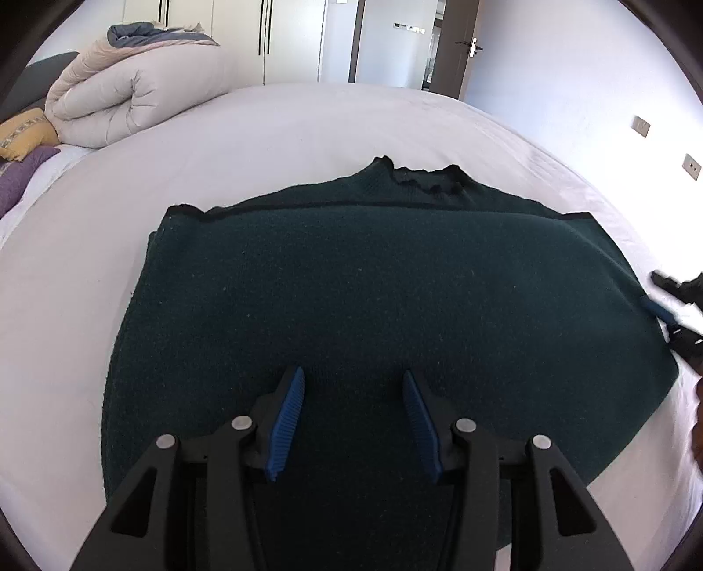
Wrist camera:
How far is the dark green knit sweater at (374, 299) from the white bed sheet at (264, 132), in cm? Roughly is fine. ~37 cm
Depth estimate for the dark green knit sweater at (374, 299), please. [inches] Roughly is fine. 5 in, roughly.
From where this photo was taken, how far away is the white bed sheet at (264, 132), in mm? The depth is 347 mm.
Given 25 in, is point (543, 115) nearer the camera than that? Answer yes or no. No.
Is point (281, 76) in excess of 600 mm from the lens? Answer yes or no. Yes.
